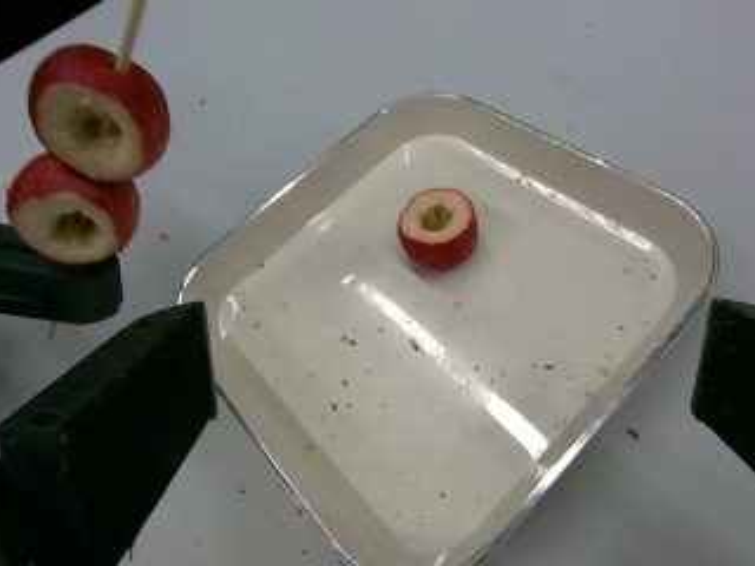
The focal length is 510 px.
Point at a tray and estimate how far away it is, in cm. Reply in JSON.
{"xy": [421, 385], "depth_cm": 17.1}
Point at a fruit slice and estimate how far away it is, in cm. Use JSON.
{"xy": [74, 213], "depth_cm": 14.0}
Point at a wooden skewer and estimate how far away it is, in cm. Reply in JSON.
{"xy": [123, 64], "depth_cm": 12.3}
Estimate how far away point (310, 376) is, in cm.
18.3
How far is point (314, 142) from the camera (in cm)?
25.7
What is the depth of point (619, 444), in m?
0.15
